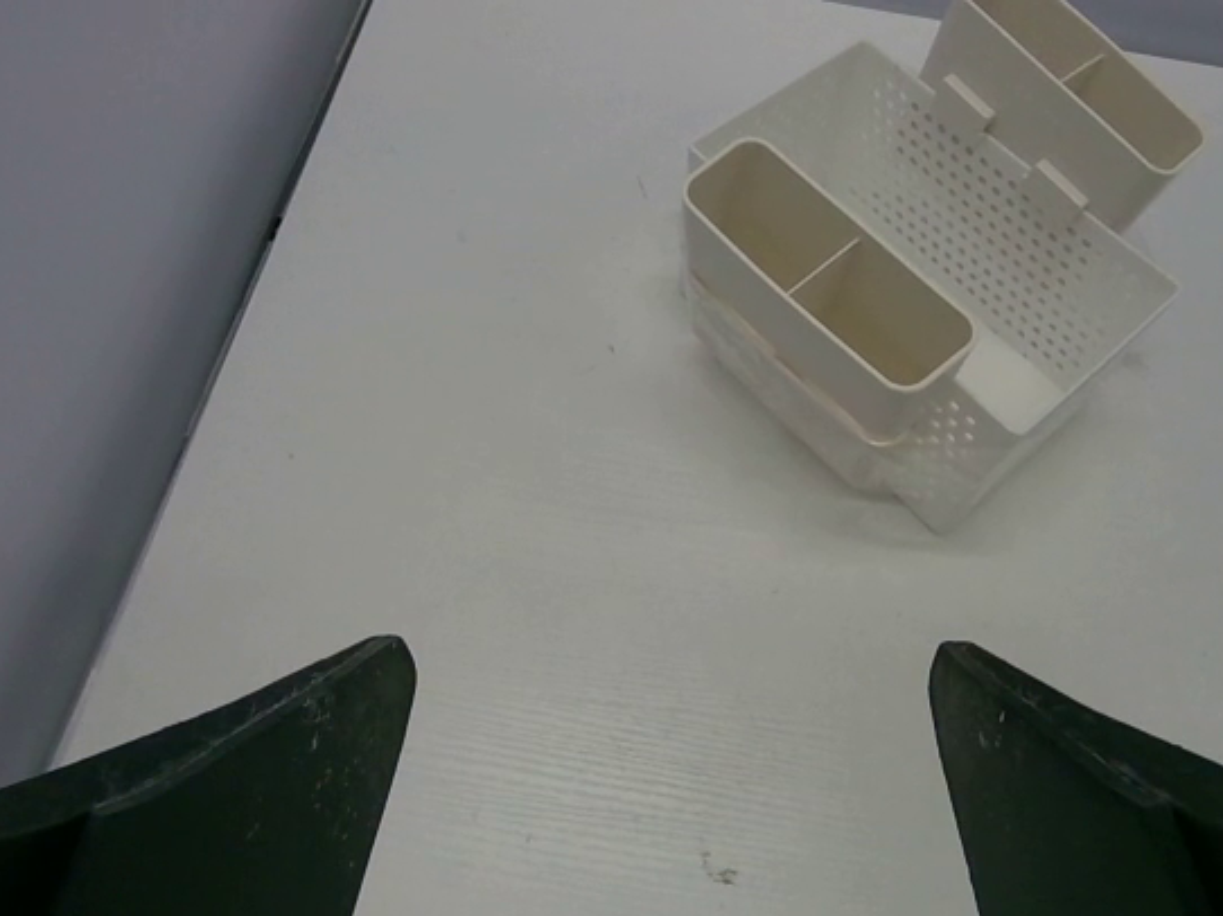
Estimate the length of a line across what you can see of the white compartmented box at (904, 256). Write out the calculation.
True span ~ 21.8 cm
Opposite edges: (763, 398), (1114, 47)
Span in pixels = sqrt((1114 - 763)**2 + (398 - 47)**2) = 496 px
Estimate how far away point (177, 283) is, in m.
0.469
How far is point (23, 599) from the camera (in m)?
0.395
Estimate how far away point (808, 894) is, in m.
0.369
